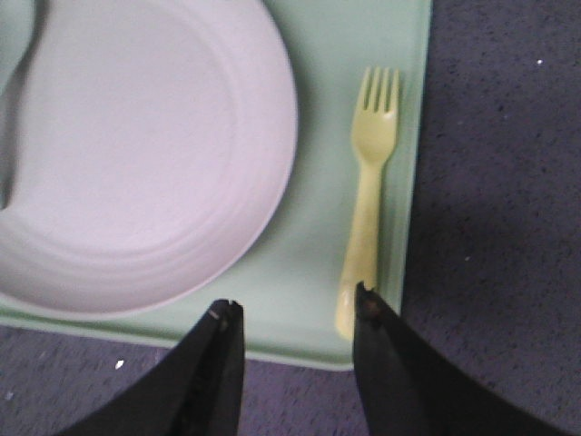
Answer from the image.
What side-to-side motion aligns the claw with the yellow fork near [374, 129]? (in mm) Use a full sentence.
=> I need to move sideways to line up with the yellow fork near [374, 129], and the move is 46 millimetres to the right.
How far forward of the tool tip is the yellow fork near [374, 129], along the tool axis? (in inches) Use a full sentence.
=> Looking down the gripper's axis, the fingertips are behind the yellow fork near [374, 129] by 6.3 inches.
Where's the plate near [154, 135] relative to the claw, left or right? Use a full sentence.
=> The lateral correction needed for the plate near [154, 135] is to the left.
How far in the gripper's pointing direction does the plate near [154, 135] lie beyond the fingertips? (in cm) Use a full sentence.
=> The plate near [154, 135] lies ahead of the gripper tips, along the gripper axis, by 16.4 centimetres.
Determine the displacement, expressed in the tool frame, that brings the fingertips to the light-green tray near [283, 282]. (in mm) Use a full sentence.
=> Move the gripper 6 millimetres to the left, 63 millimetres down and 133 millimetres forward.
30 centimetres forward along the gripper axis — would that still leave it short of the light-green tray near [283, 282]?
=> No
